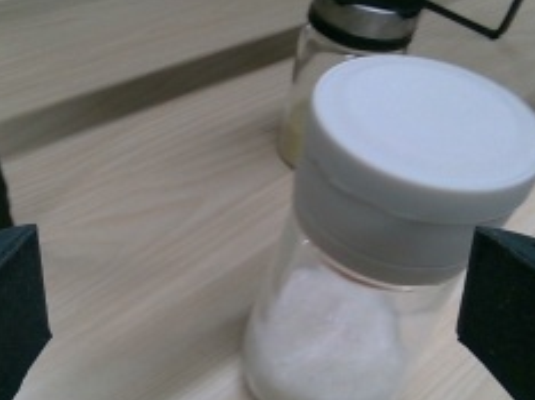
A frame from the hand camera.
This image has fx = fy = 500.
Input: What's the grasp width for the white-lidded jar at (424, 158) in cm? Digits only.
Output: 5.2
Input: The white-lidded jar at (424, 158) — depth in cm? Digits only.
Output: 11.1
